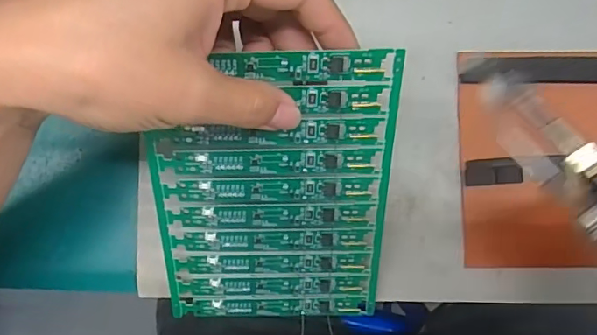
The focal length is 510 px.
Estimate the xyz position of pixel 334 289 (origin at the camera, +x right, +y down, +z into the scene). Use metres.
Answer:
(0.021, 0.071, 0.298)

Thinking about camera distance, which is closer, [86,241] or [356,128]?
[356,128]

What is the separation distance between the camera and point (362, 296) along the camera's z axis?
303mm

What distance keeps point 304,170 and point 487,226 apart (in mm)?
124

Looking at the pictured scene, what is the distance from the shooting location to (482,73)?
318 mm

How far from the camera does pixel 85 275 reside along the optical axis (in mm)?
333

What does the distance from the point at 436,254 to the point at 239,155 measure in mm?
141

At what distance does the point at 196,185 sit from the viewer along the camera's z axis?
0.260 m

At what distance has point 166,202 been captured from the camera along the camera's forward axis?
0.265 metres

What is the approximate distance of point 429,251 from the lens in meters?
0.311

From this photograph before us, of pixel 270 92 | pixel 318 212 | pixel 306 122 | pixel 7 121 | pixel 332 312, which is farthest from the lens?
pixel 332 312

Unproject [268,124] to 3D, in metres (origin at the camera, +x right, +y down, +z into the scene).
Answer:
(-0.014, -0.019, 0.228)

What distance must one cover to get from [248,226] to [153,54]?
126 mm

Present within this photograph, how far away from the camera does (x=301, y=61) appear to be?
0.225m

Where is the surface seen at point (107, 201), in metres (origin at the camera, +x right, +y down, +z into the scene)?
(-0.132, 0.024, 0.345)

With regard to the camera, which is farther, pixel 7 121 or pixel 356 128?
pixel 356 128

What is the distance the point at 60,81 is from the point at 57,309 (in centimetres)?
105.1

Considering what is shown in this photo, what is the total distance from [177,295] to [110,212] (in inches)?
3.45

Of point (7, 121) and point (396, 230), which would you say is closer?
point (7, 121)

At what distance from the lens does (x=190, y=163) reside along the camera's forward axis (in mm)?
253

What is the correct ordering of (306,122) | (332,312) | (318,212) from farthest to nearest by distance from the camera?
(332,312), (318,212), (306,122)

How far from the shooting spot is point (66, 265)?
32.7cm

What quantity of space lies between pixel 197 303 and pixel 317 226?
0.090 m
